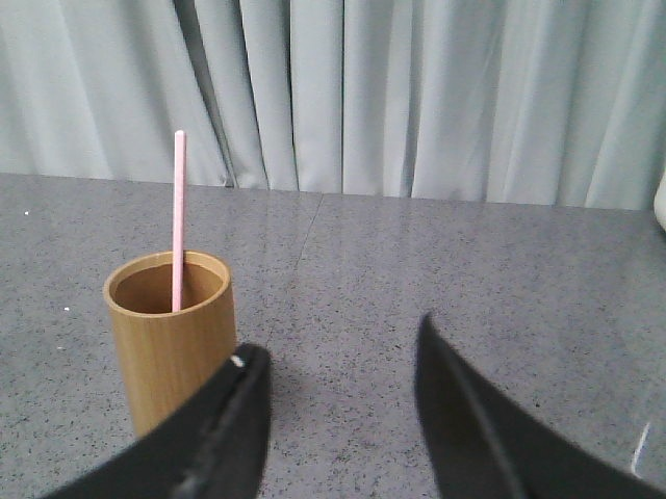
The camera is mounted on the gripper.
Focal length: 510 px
TCP to the cup at (170,352) along tool axis - 178 millimeters
the pink chopstick at (179,140) separation from fingertips - 300 millimeters
the cup at (170,352) left/right from fingers - left 104 millimeters
